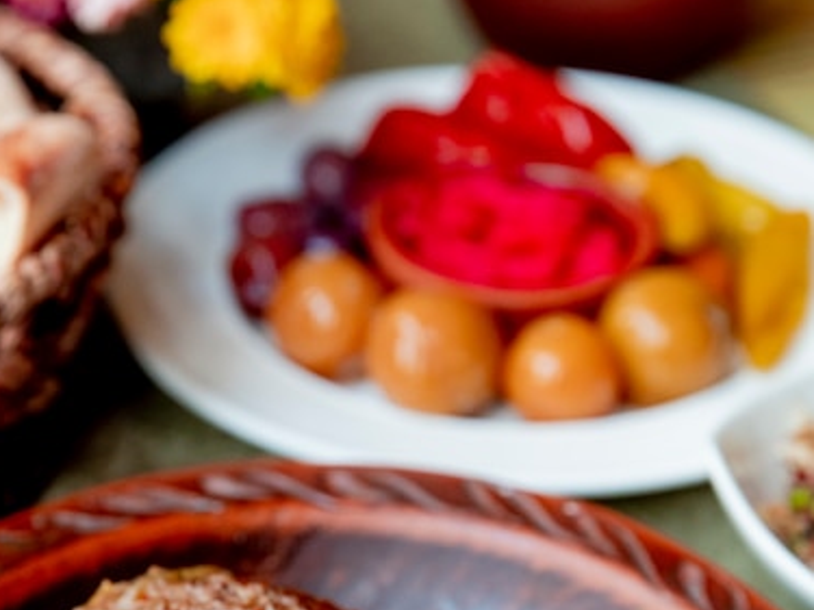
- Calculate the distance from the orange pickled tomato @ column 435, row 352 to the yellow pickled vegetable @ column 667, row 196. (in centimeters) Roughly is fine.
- 12 centimeters
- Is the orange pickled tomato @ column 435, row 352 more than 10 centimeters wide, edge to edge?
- No
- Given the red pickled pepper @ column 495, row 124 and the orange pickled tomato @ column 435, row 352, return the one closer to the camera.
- The orange pickled tomato
